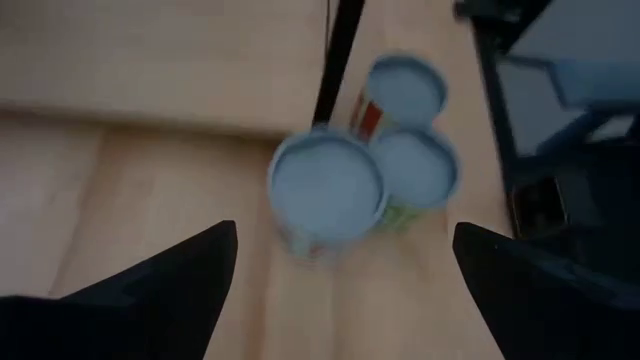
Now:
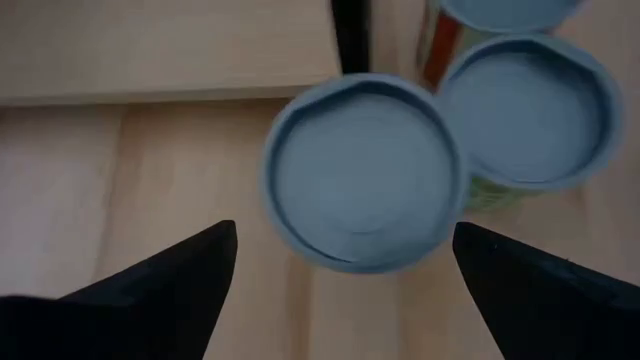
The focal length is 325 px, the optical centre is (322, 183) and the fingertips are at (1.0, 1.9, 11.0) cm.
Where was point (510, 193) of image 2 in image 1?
[405, 212]
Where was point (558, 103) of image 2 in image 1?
[431, 164]
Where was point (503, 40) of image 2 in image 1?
[405, 127]
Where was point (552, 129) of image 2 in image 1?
[429, 178]
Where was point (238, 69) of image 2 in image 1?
[231, 111]
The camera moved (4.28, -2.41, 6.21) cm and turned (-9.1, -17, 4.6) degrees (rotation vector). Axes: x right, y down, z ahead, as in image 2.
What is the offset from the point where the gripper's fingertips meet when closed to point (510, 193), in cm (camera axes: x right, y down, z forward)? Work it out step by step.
Same point in image 1: (405, 212)
Lens distortion: small
With the camera's turn undone = (405, 212) rotated by (9.1, 17, -4.6) degrees = (520, 148)
Shift in y = 148 - 193 = -45 px
Pixels from centre = 148 - 183 = -35 px
Depth = (focal length · move down - pixels from centre · move ahead) / shift = (325 · (-2.41) - (-35) · 6.21) / (-45) = (-783.25 - (-217.35)) / (-45) = -565.9 / (-45) = 12.6 cm
Right of the camera = (x - centre x) · depth / focal length = (510 - 322) · 12.6 / 325 = 7.3 cm
Down from the camera = (y - centre y) · depth / focal length = (193 - 183) · 12.6 / 325 = 0.4 cm
From the fingertips = (right, down, depth) - fingertips = (7.3, 0.4, 12.6) - (1.0, 1.9, 11.0) = (6.3, -1.5, 1.6) cm
Between the fingers? no
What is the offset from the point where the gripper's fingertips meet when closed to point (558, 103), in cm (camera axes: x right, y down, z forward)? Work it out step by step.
Same point in image 1: (431, 164)
Lens distortion: small
With the camera's turn undone = (431, 164) rotated by (9.1, 17, -4.6) degrees = (555, 88)
Shift in y = 88 - 103 = -15 px
Pixels from centre = 88 - 183 = -95 px
Depth = (focal length · move down - pixels from centre · move ahead) / shift = (325 · (-2.41) - (-95) · 6.21) / (-15) = (-783.25 - (-589.95)) / (-15) = -193.3 / (-15) = 12.9 cm
Right of the camera = (x - centre x) · depth / focal length = (558 - 322) · 12.9 / 325 = 9.4 cm
Down from the camera = (y - centre y) · depth / focal length = (103 - 183) · 12.9 / 325 = -3.2 cm
From the fingertips = (right, down, depth) - fingertips = (9.4, -3.2, 12.9) - (1.0, 1.9, 11.0) = (8.4, -5.1, 1.9) cm
Between the fingers? no
